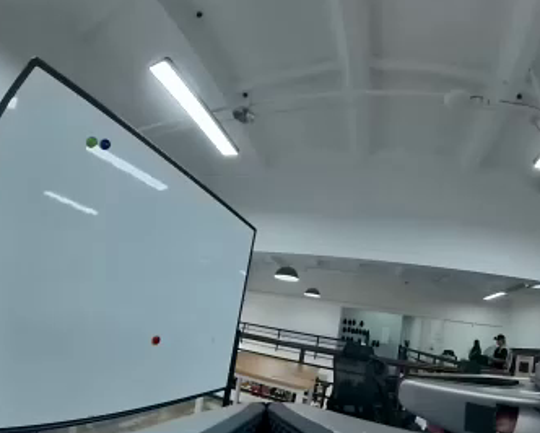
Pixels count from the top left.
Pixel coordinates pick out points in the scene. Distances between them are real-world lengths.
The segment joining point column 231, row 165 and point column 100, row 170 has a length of 3.31 m.
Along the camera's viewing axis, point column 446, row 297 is 4.72 m out.
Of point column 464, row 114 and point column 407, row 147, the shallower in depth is point column 464, row 114.
